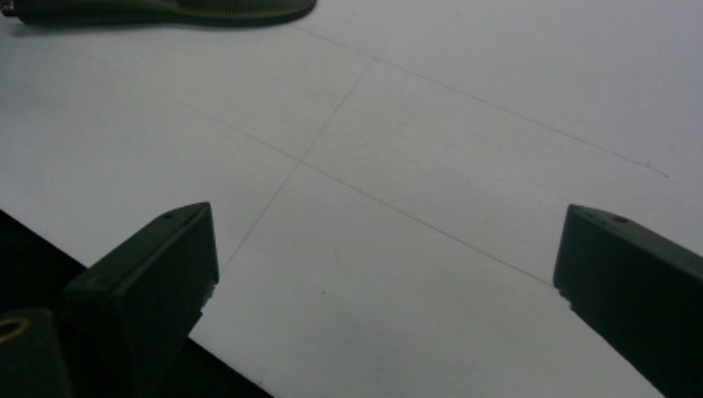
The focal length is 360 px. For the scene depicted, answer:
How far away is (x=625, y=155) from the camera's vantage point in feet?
0.689

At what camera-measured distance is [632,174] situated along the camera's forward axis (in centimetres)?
20.4

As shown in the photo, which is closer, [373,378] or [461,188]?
[373,378]

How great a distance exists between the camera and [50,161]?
8.53 inches

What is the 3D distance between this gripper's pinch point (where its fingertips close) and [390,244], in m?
0.081

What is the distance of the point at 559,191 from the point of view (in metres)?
0.201

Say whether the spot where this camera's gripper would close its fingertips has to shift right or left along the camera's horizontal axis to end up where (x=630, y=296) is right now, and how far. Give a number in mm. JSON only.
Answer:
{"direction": "right", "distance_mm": 51}

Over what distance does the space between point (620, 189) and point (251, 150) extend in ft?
0.700

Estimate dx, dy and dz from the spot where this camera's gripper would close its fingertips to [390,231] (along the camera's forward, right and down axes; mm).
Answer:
(81, 12, 11)

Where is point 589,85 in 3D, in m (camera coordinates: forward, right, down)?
(0.232, 0.155, -0.073)

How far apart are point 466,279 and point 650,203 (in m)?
0.115

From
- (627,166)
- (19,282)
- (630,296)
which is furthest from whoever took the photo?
(627,166)

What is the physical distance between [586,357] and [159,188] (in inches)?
9.34

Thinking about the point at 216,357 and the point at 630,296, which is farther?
the point at 216,357

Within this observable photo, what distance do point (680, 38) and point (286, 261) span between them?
0.302m

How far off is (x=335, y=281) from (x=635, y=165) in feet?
0.606

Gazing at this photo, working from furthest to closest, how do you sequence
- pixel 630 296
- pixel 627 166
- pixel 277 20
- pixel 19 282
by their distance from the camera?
pixel 277 20 → pixel 627 166 → pixel 19 282 → pixel 630 296

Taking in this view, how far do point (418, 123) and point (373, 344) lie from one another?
0.130 metres

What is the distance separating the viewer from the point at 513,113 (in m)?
0.223

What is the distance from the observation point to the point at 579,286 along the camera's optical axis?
90 millimetres

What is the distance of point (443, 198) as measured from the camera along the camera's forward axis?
0.659ft

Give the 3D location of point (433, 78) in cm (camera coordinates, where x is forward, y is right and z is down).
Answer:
(23.6, 5.4, -7.9)

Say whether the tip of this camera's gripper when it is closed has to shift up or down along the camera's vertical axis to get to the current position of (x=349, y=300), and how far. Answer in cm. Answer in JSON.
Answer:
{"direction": "down", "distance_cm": 4.4}

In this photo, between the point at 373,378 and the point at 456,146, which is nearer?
the point at 373,378

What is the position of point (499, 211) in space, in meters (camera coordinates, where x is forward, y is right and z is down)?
(0.197, 0.081, 0.007)

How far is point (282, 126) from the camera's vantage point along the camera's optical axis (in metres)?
0.223

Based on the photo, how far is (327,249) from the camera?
19.0cm
